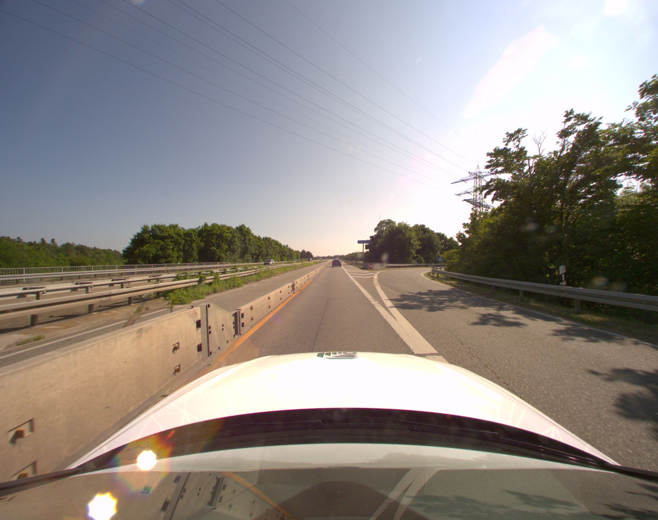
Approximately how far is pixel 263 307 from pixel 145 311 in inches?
171

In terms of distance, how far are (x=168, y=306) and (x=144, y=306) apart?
0.88 metres

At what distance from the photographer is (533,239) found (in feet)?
43.2

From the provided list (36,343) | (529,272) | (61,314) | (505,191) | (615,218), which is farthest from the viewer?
(505,191)

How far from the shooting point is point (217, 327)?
424cm

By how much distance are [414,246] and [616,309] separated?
5294 cm

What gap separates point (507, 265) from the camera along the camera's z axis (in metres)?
14.3

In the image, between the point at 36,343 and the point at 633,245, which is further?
the point at 633,245

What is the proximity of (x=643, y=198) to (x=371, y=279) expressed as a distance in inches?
511

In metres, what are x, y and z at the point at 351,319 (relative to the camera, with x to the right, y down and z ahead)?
(0.46, 1.54, 6.29)

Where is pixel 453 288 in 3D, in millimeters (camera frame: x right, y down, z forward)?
(6382, 1596, 13153)

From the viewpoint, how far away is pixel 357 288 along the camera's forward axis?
12768mm

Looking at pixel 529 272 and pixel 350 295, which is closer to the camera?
pixel 350 295

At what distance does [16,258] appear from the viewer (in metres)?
79.3

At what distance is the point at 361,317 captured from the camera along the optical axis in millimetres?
6530

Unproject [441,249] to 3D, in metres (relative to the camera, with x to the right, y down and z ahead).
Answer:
(30.19, -2.40, 69.18)

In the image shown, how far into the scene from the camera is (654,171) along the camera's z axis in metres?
7.56

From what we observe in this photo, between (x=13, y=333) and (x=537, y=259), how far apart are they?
18862mm

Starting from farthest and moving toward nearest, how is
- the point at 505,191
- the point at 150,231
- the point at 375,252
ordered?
the point at 375,252, the point at 150,231, the point at 505,191

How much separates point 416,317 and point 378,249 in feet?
184

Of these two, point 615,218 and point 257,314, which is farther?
point 615,218

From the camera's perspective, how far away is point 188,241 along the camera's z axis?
132ft

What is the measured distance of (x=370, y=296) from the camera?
998 cm
